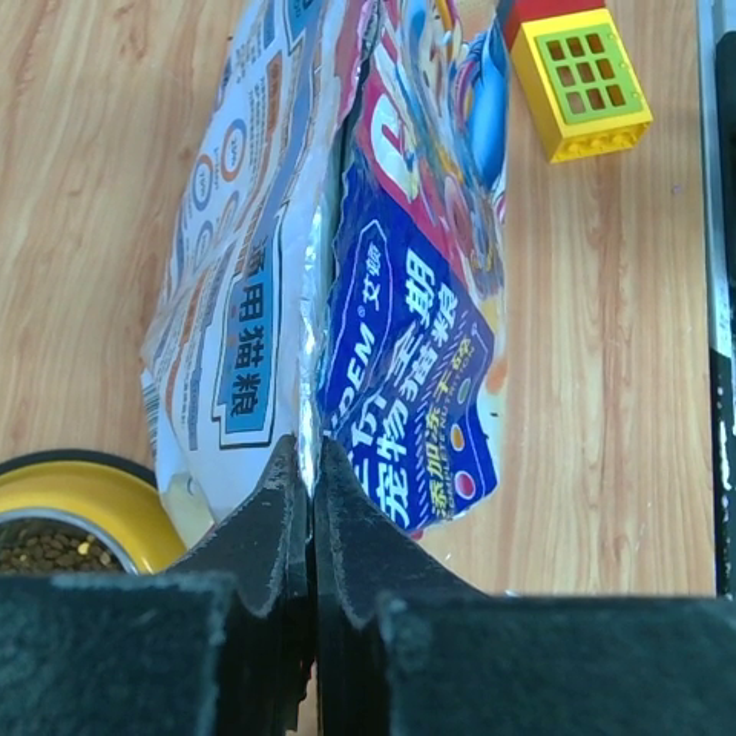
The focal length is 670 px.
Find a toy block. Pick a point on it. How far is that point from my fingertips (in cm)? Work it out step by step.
Where the fingertips would meet: pixel (312, 452), depth ~ 14.9 cm
Toy block: pixel (589, 106), depth ~ 44.5 cm
Forward = object depth - fingertip depth = 44.5 - 14.9 = 29.6 cm
Right of the fingertips ~ 18.4 cm
Down from the fingertips ~ -19.8 cm
Straight-line distance = sqrt(forward**2 + right**2 + down**2) = sqrt(29.6**2 + 18.4**2 + (-19.8)**2) = 40.1 cm
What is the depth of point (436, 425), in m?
0.243
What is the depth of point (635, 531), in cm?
40.4
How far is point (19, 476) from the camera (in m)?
0.411
